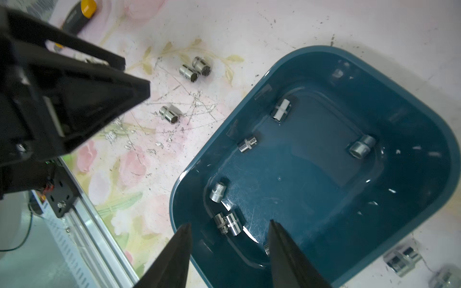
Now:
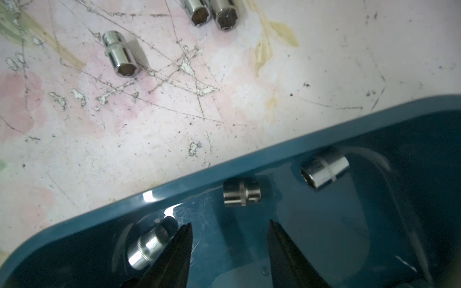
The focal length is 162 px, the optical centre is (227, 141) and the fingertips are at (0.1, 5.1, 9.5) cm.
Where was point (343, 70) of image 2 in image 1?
[272, 56]
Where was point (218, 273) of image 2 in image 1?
[256, 190]
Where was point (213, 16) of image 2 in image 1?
[199, 73]
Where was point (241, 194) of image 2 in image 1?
[246, 143]
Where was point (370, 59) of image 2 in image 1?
[282, 43]
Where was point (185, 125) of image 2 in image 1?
[210, 129]
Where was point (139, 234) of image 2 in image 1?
[211, 189]
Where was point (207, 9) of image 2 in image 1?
[195, 72]
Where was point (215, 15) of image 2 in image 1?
[199, 73]
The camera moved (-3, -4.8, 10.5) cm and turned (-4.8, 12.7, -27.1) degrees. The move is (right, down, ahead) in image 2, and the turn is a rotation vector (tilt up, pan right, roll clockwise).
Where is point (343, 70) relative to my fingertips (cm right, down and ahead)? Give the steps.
Match in image 1: (272, 56)
Lens distortion: small, but non-square pixels can throw off triangulation
Depth: about 12.6 cm
Right of the camera: about 9.1 cm
Down from the camera: about -5.2 cm
From the fingertips = (right, down, depth) - fingertips = (9.1, -5.2, 12.6) - (0.1, 5.1, 9.5) = (9.0, -10.3, 3.1) cm
Between the fingers? no
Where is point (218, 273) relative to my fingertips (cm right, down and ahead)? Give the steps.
Match in image 1: (256, 190)
Lens distortion: small
Without the rotation = (256, 190) rotated by (4.8, -12.7, 27.1) degrees = (199, 175)
Shift in y = 175 - 273 = -98 px
Pixels from centre = 175 - 141 = 34 px
Depth = (focal length * move down - pixels from centre * move ahead) / shift = (162 * (-4.8) - 34 * 10.5) / (-98) = (-777.6 - 357) / (-98) = -1134.6 / (-98) = 11.6 cm
Right of the camera: about -0.7 cm
Down from the camera: about 8.9 cm
From the fingertips = (right, down, depth) - fingertips = (-0.7, 8.9, 11.6) - (0.1, 5.1, 9.5) = (-0.8, 3.8, 2.1) cm
Between the fingers? no
